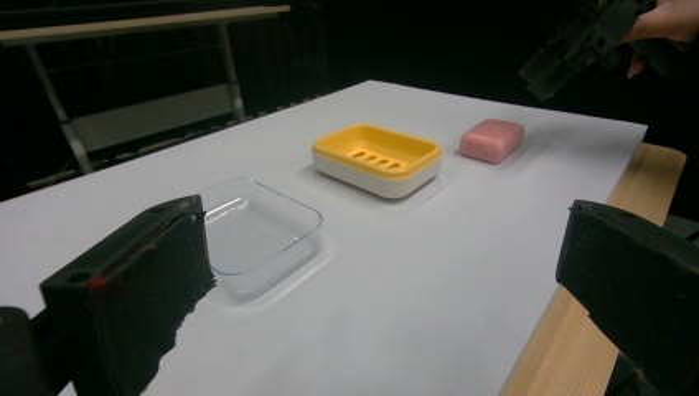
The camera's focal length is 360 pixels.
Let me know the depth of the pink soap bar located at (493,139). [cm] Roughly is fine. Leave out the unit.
42
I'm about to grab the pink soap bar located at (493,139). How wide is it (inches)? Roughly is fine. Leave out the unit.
3
